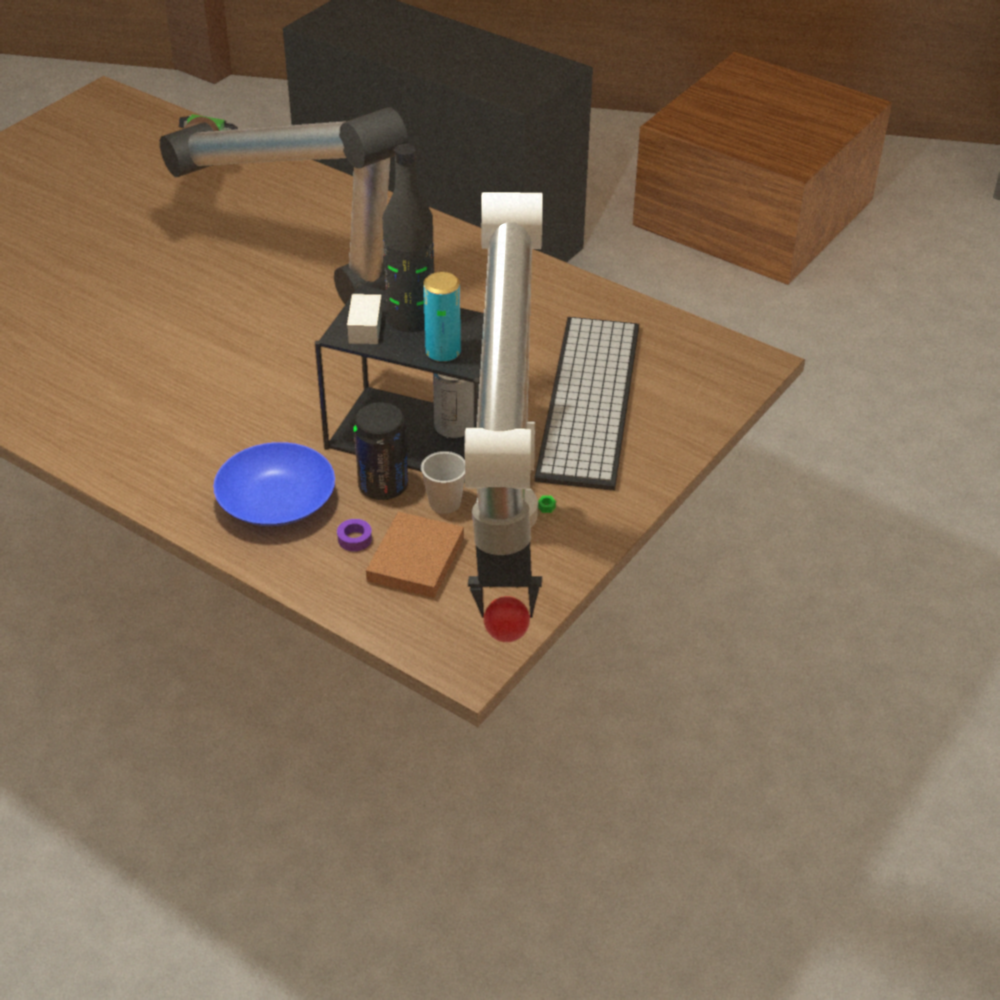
Question: How broad is the bowl? Roughly is fine.
Answer: Somewhere near 0.2 m.

Question: Say how far the keyboard at (588, 404) is from the cup at (444, 481). Roughly is fine.
Answer: 0.4 m

Question: Can you tell how far the bowl is from the camera? Roughly is fine.
Answer: The camera is 2.5 m from the bowl.

